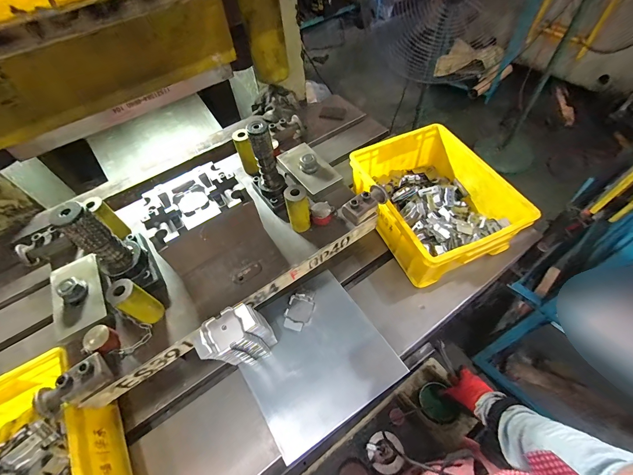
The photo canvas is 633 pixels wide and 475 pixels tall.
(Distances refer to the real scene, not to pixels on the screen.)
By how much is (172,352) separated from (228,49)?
0.46 meters

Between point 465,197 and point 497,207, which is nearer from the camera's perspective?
point 497,207

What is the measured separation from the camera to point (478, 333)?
1506 millimetres

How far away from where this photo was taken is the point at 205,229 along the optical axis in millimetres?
513

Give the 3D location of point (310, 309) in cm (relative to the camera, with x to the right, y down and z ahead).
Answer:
(-1.3, 15.6, 63.5)

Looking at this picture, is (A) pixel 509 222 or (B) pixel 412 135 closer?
(A) pixel 509 222

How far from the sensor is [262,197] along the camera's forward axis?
634mm

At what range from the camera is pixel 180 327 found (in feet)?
1.62

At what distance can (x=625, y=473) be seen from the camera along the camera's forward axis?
0.29 metres

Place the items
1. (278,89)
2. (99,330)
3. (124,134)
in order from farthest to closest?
(124,134)
(278,89)
(99,330)

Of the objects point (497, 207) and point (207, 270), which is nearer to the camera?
point (207, 270)

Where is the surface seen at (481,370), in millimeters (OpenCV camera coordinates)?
(753, 604, 1341)

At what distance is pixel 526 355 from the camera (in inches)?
50.18

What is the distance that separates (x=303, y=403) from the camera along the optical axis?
0.55m

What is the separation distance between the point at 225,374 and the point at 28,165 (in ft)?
2.59

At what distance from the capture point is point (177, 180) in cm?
55.0

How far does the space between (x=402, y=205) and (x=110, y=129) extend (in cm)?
110.2

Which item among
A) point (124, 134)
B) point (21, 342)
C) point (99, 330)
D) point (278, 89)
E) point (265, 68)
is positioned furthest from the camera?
point (124, 134)

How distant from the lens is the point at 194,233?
503 millimetres

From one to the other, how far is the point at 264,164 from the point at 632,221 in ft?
3.07

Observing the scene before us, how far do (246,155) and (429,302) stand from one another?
51.9cm

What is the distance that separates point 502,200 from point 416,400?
1.548ft

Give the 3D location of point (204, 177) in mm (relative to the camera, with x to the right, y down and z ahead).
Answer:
(-206, -110, 544)
